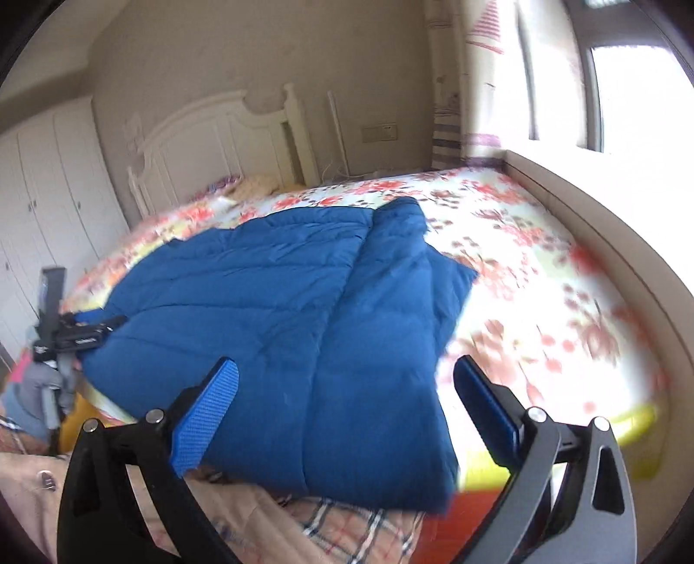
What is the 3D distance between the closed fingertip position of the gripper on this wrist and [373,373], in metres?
0.015

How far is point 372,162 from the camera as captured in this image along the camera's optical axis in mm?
1221

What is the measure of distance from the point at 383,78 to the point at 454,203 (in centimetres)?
97.4

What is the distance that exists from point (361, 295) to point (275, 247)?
12.9cm

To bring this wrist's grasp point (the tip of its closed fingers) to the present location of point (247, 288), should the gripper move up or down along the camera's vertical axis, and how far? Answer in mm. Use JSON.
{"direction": "up", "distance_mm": 34}

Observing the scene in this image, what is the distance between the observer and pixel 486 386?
0.273ft

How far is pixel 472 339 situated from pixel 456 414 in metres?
0.069

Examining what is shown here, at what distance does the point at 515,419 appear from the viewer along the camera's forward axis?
0.207 feet

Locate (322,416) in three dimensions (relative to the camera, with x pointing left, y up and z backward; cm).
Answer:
(1.1, -6.1, -11.5)

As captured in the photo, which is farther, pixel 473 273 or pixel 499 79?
pixel 499 79

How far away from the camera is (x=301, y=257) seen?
0.767 ft

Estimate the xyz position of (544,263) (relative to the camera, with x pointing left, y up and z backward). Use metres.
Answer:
(-0.232, 0.026, -0.251)

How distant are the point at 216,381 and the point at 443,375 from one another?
154 mm

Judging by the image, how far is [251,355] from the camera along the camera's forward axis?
0.493 ft

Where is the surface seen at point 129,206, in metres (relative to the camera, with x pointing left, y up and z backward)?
(1.857, 0.675, -1.662)

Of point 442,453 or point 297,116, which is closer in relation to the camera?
point 442,453

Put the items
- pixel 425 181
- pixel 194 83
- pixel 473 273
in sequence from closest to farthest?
1. pixel 473 273
2. pixel 425 181
3. pixel 194 83

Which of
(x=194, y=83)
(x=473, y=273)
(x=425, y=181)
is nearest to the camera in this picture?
(x=473, y=273)

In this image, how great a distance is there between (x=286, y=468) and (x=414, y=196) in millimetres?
480

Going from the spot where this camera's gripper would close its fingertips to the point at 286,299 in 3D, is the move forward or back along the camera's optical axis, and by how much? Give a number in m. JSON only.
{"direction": "forward", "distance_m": 0.059}

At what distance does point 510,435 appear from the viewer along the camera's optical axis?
6.0cm

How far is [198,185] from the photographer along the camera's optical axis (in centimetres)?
143.2

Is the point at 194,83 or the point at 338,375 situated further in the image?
the point at 194,83

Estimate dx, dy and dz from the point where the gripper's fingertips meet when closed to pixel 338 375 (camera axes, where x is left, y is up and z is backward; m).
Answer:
(0.005, -0.009, -0.003)

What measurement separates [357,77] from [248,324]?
128.1 cm

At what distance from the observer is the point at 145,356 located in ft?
0.536

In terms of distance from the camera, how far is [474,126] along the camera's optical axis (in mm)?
474
